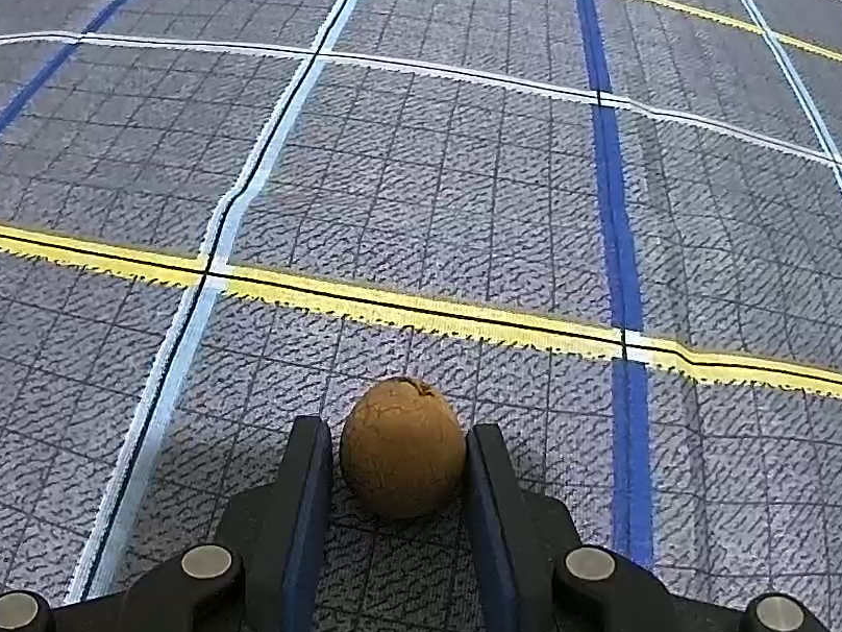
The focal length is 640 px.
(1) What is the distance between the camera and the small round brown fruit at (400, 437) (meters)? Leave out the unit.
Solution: 0.11
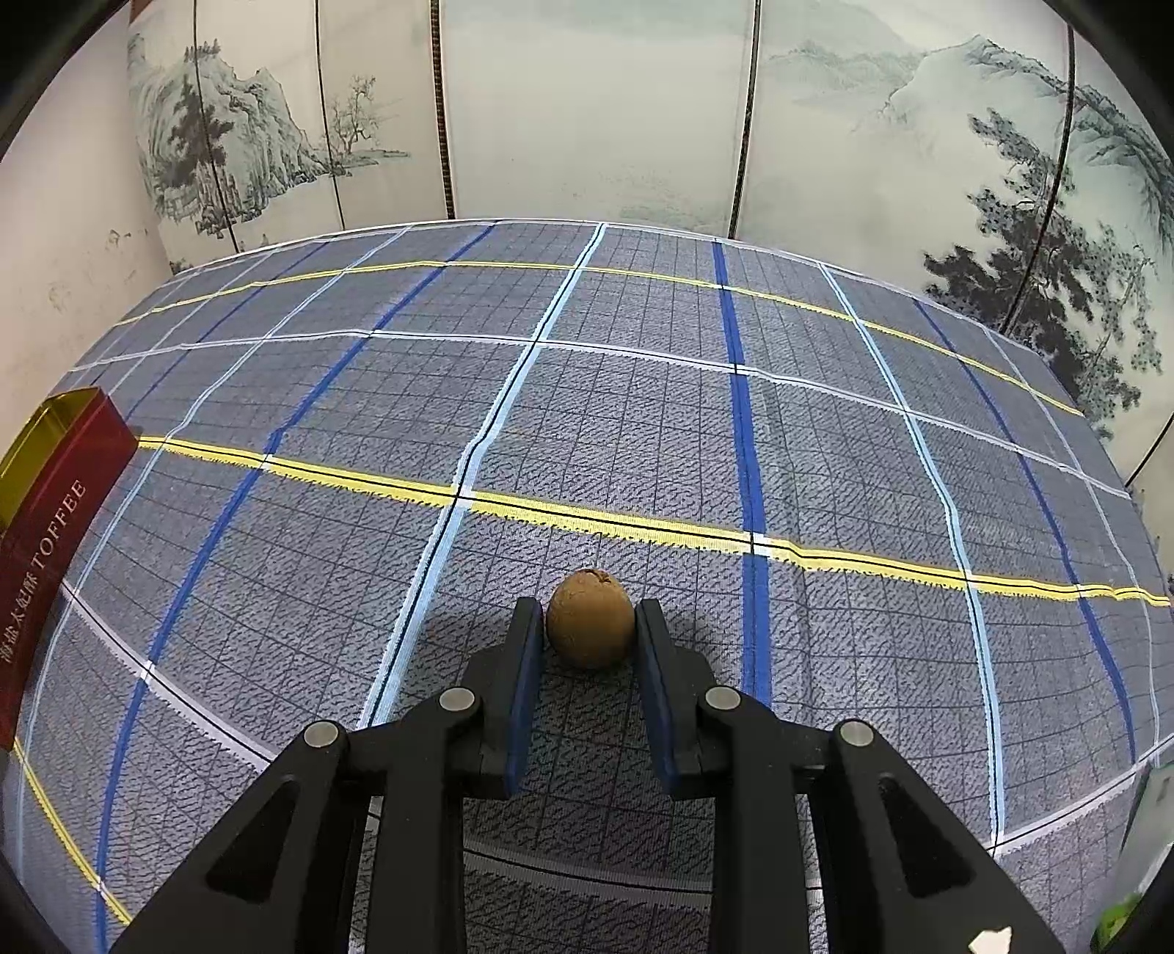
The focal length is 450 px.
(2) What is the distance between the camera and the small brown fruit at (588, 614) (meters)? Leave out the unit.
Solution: 0.11
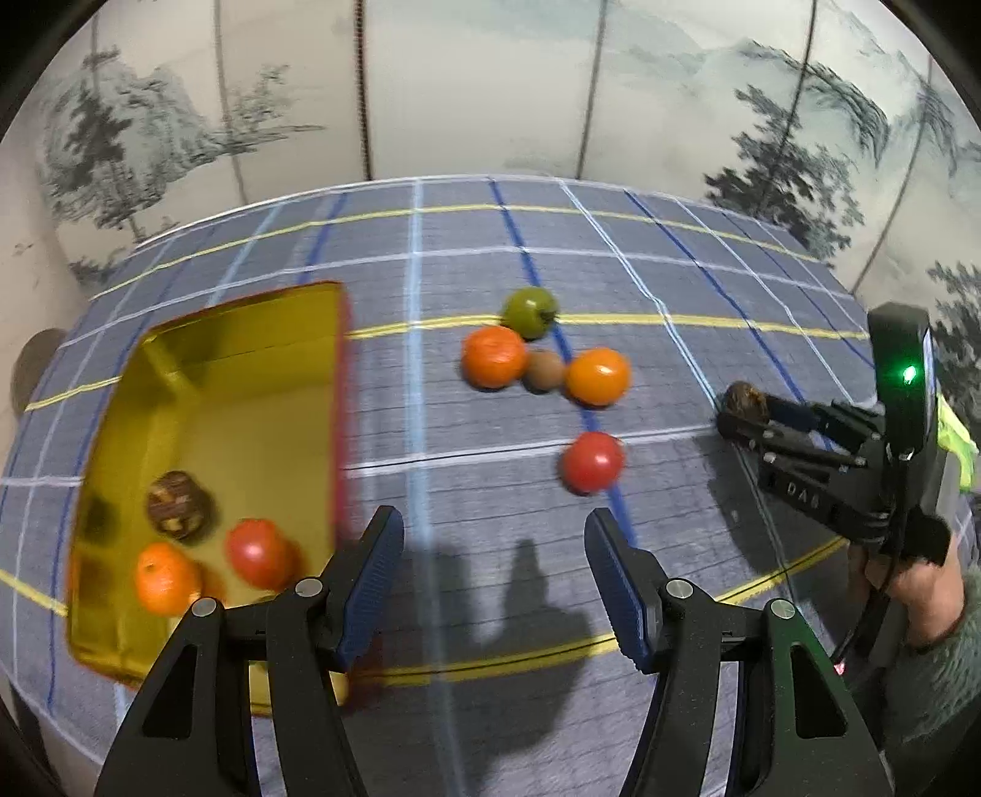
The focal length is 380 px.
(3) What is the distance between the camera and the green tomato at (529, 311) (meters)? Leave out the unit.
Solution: 0.24
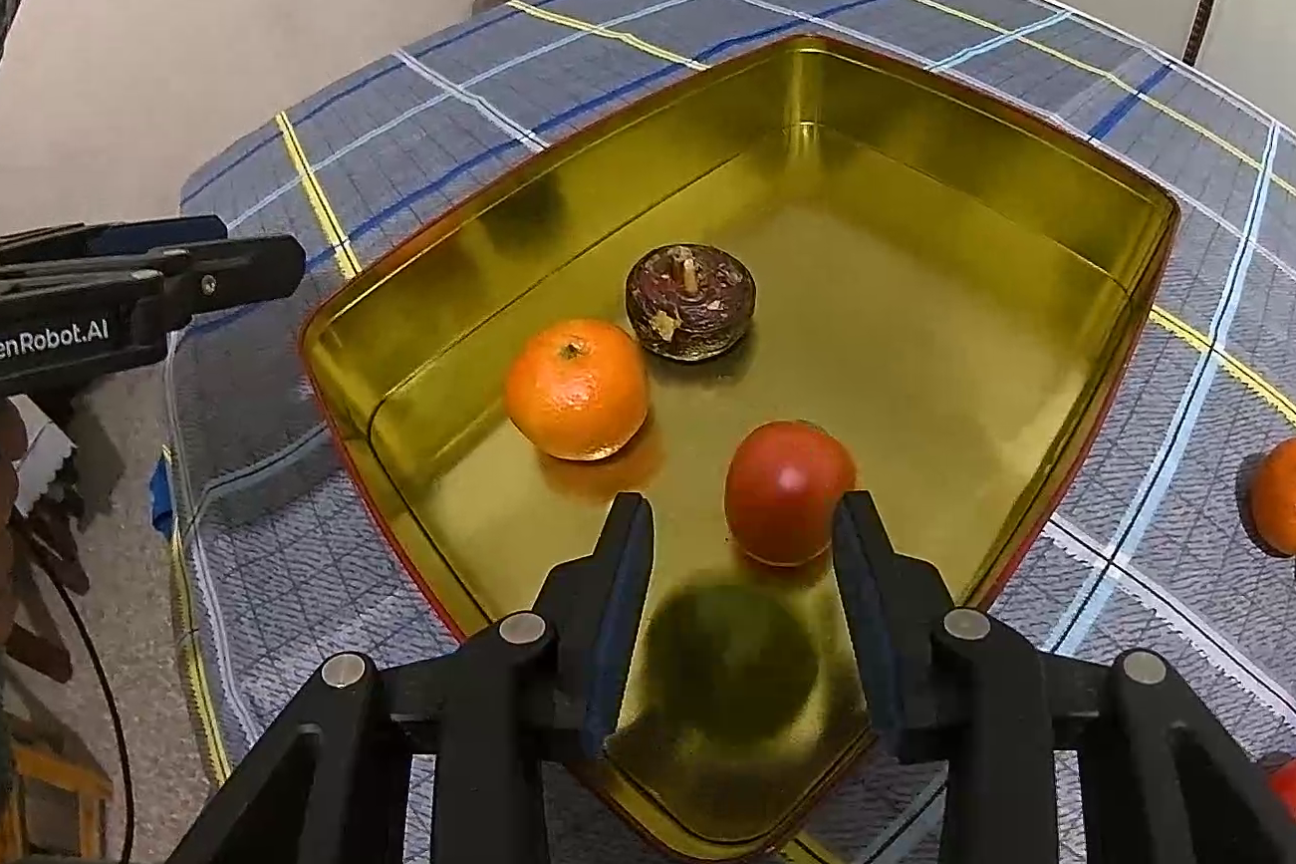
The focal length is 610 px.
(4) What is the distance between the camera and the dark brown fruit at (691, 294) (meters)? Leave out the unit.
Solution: 0.18
